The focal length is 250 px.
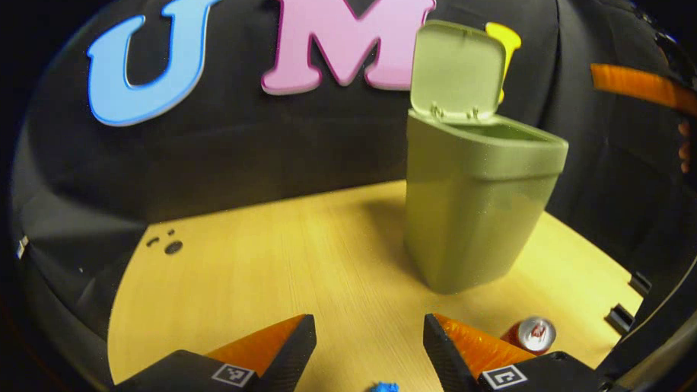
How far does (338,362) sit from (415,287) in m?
0.180

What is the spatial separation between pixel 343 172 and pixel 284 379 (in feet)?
1.747

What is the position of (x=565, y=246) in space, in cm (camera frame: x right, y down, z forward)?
(48.4, 12.0, 37.3)

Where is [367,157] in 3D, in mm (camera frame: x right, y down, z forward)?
(44, -104, 577)

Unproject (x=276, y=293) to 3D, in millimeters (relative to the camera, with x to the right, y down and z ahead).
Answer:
(-117, 173, 347)

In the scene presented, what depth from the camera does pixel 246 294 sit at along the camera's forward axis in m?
0.343

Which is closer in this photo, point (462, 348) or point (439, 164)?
point (462, 348)

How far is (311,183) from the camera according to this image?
1.894 feet

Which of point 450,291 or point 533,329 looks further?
point 450,291

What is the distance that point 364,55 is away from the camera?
0.401 m

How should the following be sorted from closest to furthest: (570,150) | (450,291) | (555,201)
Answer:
(450,291) → (570,150) → (555,201)

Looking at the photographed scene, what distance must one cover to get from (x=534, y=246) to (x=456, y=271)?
25.5 cm

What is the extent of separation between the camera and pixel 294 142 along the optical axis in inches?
19.38

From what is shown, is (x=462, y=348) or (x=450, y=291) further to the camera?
(x=450, y=291)

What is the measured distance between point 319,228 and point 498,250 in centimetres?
34.4

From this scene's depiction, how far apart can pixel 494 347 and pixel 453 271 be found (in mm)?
237

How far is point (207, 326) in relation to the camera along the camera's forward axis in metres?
0.276

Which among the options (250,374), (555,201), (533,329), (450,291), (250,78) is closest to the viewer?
(250,374)

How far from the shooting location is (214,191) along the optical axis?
0.506 meters

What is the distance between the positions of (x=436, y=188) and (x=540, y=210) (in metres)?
0.171

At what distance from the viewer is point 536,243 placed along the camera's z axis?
15.73 inches

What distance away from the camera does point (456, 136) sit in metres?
0.233

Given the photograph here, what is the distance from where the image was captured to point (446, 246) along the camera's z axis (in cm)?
28.7
